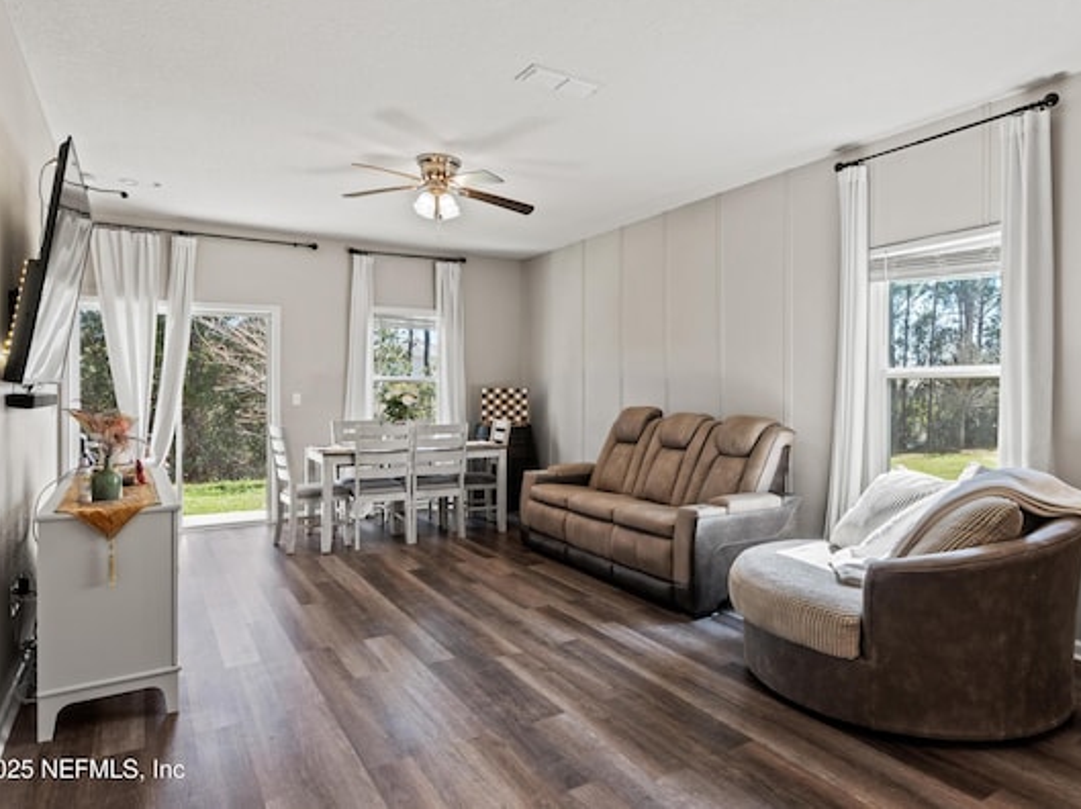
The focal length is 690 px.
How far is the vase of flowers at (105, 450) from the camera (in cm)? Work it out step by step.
Edges: (92, 411), (115, 501)
Real size ~ 39.0 cm
Apparent size = sqrt((115 - 92)**2 + (501 - 411)**2) = 93 px
Distance from the camera = focal length * real size / apparent size = 690 * 39.0 / 93 = 289.4 cm
